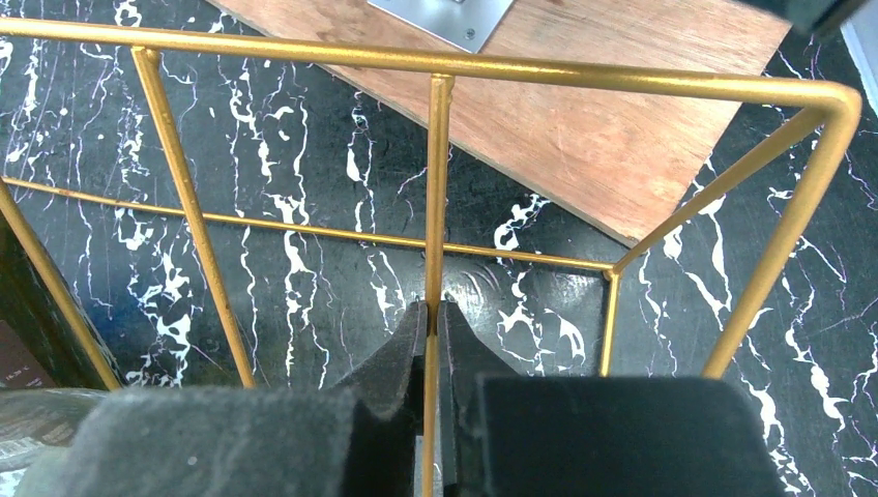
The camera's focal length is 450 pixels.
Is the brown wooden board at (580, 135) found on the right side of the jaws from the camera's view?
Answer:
yes
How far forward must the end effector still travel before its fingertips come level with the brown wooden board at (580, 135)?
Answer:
roughly 16.8 cm
